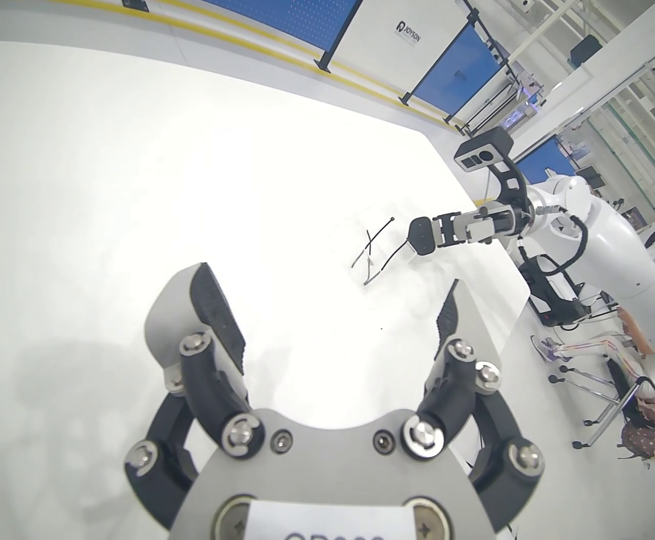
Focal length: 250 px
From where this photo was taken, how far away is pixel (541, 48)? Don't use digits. three thousand two hundred eighty-seven millimetres
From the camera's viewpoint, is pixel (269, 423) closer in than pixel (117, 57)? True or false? true
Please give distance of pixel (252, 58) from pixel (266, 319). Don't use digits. two thousand one hundred thirteen millimetres
